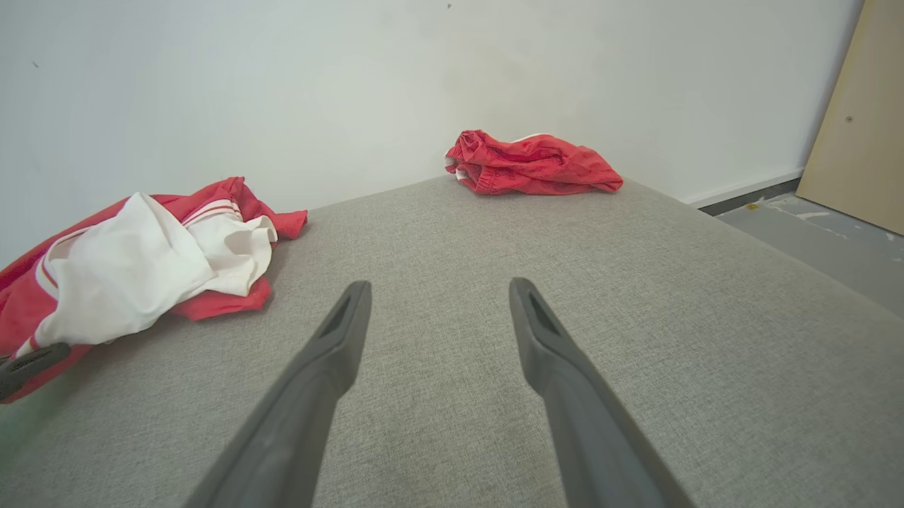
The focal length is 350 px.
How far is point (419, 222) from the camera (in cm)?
35.0
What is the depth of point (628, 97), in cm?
65.3
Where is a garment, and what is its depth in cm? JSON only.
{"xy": [167, 252], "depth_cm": 27.1}
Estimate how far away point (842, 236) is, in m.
0.74
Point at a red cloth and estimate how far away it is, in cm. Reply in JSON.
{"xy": [538, 164], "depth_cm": 35.0}
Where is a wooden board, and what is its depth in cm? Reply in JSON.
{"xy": [833, 184], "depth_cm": 79.7}
